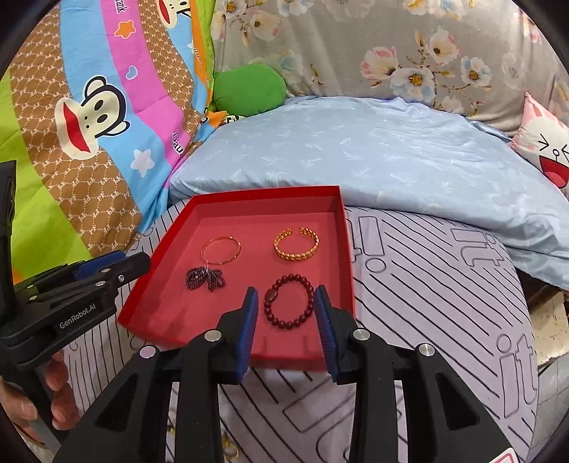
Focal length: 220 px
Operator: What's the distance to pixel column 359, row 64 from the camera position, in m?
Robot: 0.713
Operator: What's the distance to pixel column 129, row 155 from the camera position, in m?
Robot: 0.344
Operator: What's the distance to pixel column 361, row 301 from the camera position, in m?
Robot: 0.222
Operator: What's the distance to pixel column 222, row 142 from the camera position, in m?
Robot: 0.573
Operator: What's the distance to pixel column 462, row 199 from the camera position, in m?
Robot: 0.284
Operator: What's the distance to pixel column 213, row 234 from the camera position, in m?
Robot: 0.338
